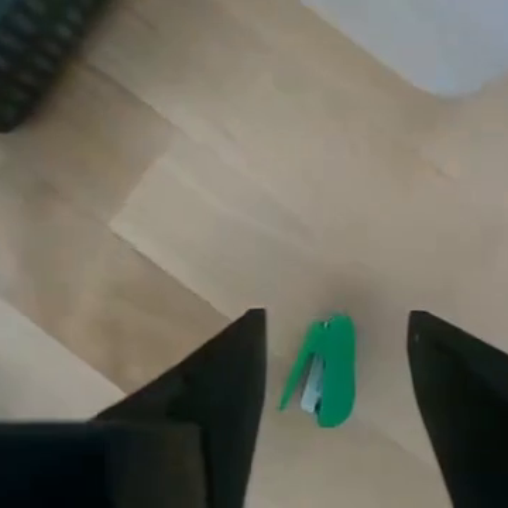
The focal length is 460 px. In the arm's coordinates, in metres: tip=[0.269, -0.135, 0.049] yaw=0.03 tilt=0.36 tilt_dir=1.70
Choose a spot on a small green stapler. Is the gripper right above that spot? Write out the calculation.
Small green stapler: pixel (322, 370)
Going straight down, the gripper lands at: (333, 300)
Error right in the image ≈ -0.004 m
Error up in the image ≈ -0.025 m
Image right, in the arm's axes = (cos(yaw), sin(yaw)) = (cos(0.03), sin(0.03)) = (1.000, 0.030)
Image up, in the arm's axes = (-sin(yaw), cos(yaw)) = (-0.030, 1.000)
Move = error right × image right + error up × image up = -0.004 × (1.000, 0.030) + (-0.025) × (-0.030, 1.000) = (-0.003, -0.025) m
New position = tip + move = (0.269, -0.135) + (-0.003, -0.025) = (0.266, -0.160) m
Distance to move = √((-0.003)² + (-0.025)²) = 0.025 m
Lined up (within 0.02 m)? 0.025 ≥ 0.02, so no
